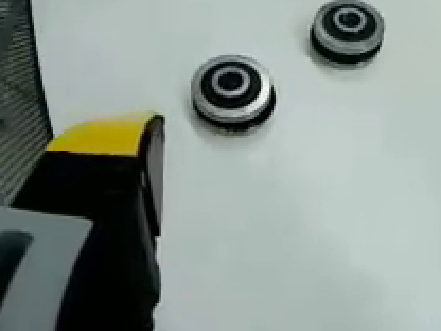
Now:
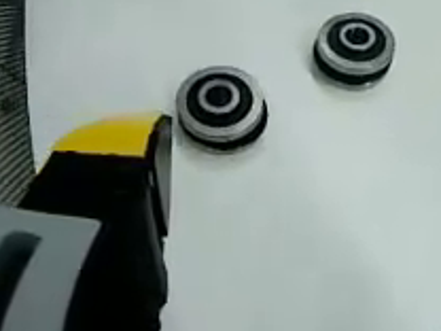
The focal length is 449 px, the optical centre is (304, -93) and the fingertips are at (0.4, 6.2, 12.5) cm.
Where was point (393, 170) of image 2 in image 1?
[391, 139]
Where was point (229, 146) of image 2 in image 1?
[241, 127]
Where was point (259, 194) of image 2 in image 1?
[263, 178]
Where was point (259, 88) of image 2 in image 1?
[266, 72]
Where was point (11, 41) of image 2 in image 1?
[8, 51]
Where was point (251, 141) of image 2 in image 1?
[261, 121]
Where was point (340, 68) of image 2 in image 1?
[335, 49]
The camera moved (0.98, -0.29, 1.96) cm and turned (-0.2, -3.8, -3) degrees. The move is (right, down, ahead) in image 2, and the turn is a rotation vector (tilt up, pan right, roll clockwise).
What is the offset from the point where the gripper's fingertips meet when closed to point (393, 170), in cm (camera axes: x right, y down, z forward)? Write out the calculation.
Match in image 1: (391, 139)
Lens distortion: too large to triangulate
Depth by eye: about 17.9 cm
Right of the camera: about 4.1 cm
Down from the camera: about 12.2 cm
From the fingertips = (right, down, depth) - fingertips = (4.1, 12.2, 17.9) - (0.4, 6.2, 12.5) = (3.7, 6.0, 5.4) cm
Is that point where the fingertips would close? no
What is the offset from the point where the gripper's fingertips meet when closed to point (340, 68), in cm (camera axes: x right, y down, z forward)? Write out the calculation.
Match in image 1: (335, 49)
Lens distortion: too large to triangulate
Depth by eye: about 21.6 cm
Right of the camera: about 1.8 cm
Down from the camera: about 8.2 cm
From the fingertips = (right, down, depth) - fingertips = (1.8, 8.2, 21.6) - (0.4, 6.2, 12.5) = (1.4, 2.0, 9.1) cm
Is that point where the fingertips would close? no
